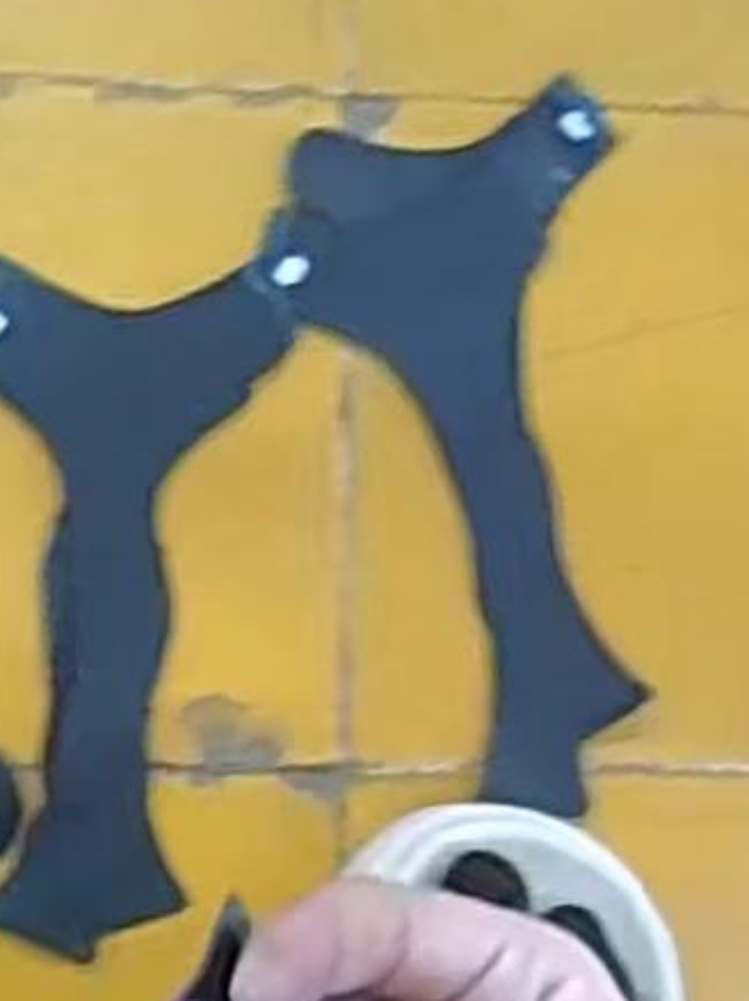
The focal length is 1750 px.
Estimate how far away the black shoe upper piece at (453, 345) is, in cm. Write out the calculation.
Edge pixels: (535, 97), (578, 815)
Real size ≈ 21.4 cm
Size in the image = √((578 - 535)² + (815 - 97)²) = 719 px
Distance from the camera = focal length · real size / size in the image = 1750 · 21.4 / 719 = 52.1 cm
